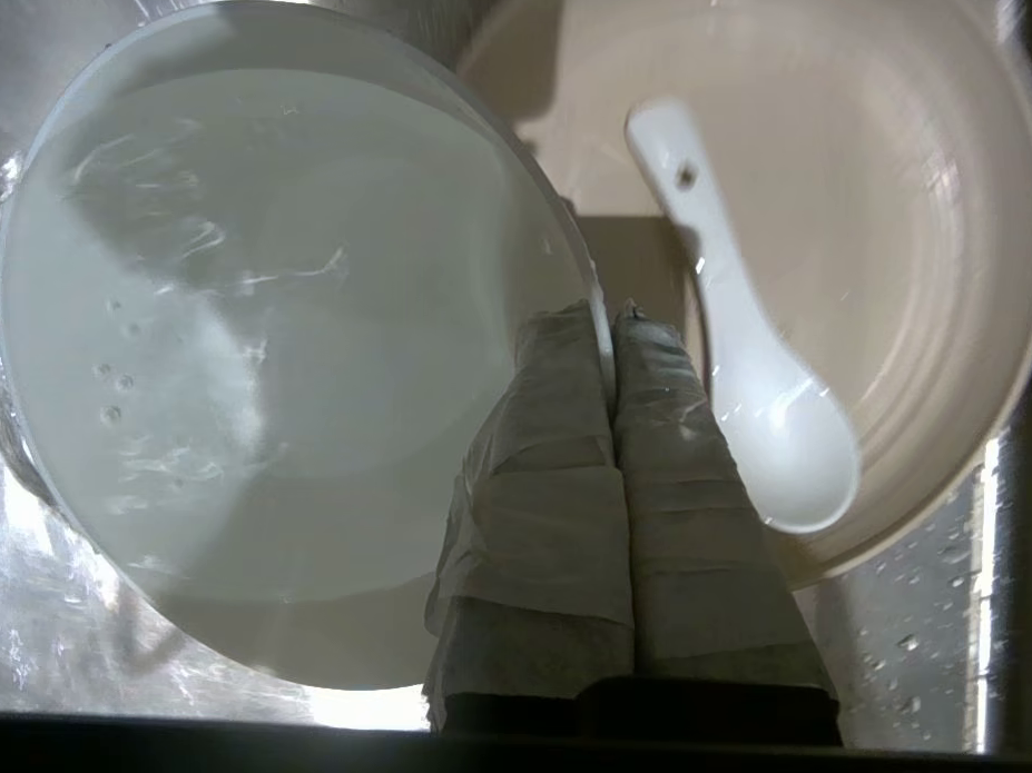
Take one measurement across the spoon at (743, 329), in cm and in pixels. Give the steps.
Actual size ≈ 14.5 cm
Opposite edges: (645, 104), (829, 525)
Size in the image = √((829 − 645)² + (525 − 104)²) = 459 px
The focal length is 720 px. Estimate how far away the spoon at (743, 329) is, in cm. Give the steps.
Depth = focal length × actual size / size in the image = 720 × 14.5 / 459 = 22.7 cm
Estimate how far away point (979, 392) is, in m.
0.237
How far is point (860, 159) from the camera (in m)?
0.230
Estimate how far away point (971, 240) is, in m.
0.235
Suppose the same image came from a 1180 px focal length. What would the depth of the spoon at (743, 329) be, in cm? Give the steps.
Depth = focal length × actual size / size in the image = 1180 × 14.5 / 459 = 37.3 cm
